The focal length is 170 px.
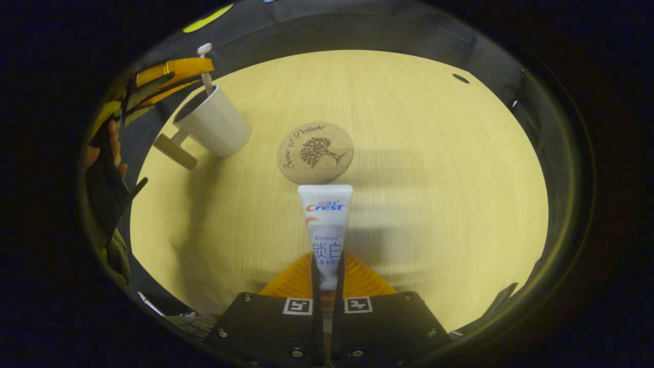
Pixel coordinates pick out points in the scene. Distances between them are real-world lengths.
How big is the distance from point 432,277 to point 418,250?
37mm

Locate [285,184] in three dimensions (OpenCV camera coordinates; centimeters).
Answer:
(-4.1, -0.4, 15.8)

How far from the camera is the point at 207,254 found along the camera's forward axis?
14.2 centimetres

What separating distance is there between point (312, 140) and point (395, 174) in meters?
0.091

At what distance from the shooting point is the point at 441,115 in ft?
0.545

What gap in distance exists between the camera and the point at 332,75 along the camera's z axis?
0.733 feet

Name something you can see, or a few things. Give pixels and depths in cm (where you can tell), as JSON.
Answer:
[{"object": "wooden handle", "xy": [175, 151]}, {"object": "white toothpaste tube", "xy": [327, 220], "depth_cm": 12.3}, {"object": "white cup", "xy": [217, 125], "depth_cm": 13.6}, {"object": "round cork coaster", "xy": [315, 152], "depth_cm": 15.7}, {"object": "toothbrush", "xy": [209, 85]}, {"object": "desktop", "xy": [434, 168], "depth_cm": 14.3}]

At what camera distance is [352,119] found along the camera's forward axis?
0.177 meters

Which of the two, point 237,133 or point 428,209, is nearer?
point 428,209

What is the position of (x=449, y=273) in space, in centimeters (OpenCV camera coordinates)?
(11.8, 9.3, 10.5)

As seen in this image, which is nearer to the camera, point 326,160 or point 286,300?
point 286,300

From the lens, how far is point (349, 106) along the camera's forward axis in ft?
0.610

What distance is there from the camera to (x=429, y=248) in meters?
0.119

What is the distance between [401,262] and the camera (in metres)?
0.119

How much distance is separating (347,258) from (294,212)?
0.067m

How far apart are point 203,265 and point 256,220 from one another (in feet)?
0.366

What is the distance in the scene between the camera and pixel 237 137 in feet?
0.561
